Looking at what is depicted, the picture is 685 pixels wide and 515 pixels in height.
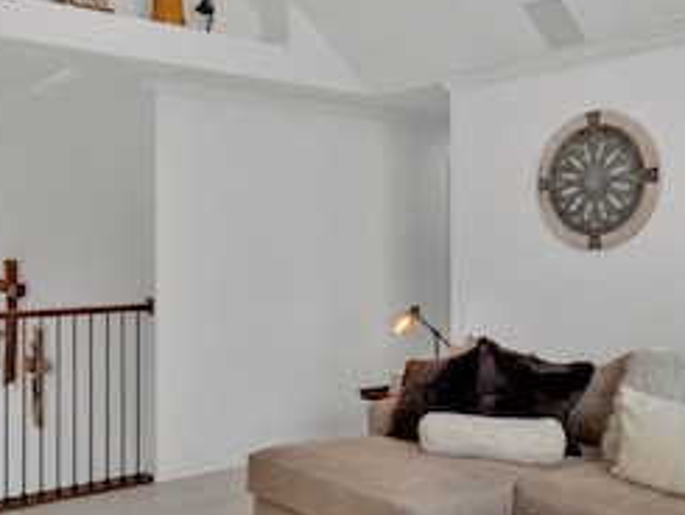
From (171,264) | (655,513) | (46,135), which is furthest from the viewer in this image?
(46,135)

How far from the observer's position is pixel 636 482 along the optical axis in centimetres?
335

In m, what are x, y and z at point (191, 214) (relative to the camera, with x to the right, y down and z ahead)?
(-0.94, -0.27, 5.33)

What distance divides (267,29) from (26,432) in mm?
3386

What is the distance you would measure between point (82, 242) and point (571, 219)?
329 centimetres

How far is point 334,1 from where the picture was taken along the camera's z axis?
16.4ft

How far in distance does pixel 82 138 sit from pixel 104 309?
1.52 metres

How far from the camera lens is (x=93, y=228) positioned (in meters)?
5.84

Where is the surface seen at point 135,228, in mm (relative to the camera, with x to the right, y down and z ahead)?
(-1316, -191, 5422)

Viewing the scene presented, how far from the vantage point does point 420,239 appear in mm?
6611

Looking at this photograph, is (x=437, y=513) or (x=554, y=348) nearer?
(x=437, y=513)

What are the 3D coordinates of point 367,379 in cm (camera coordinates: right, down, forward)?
(17, 87, 628)

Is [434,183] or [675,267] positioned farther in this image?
[434,183]

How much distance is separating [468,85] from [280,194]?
4.71ft

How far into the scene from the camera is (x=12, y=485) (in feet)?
21.6

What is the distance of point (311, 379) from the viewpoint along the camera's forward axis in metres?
5.95

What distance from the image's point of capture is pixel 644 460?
3.32 m

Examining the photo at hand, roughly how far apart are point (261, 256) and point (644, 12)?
109 inches

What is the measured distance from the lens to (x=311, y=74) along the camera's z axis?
5.29m

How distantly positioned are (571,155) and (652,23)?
0.82m

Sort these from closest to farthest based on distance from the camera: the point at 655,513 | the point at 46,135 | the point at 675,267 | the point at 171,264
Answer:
the point at 655,513
the point at 675,267
the point at 171,264
the point at 46,135

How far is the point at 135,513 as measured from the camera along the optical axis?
4509 millimetres

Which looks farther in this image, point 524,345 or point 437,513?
point 524,345
